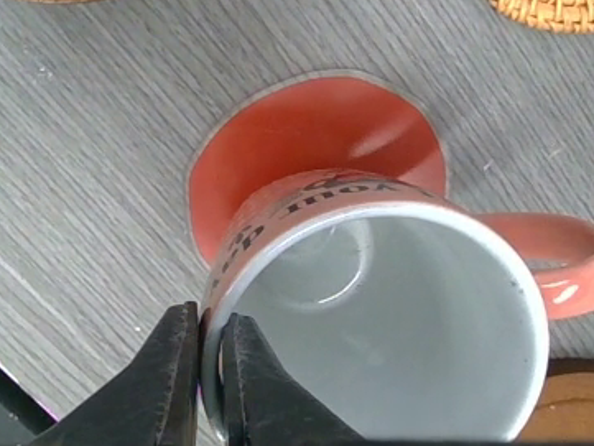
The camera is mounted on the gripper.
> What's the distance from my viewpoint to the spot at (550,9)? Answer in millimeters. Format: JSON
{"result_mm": 226}
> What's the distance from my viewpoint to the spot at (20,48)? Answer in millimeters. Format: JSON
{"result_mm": 211}
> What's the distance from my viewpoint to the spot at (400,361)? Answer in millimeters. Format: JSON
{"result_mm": 176}
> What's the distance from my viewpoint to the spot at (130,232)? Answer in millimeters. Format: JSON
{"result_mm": 233}
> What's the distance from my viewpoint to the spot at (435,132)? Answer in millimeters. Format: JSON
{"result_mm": 238}
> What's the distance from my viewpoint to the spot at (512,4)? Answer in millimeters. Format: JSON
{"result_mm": 224}
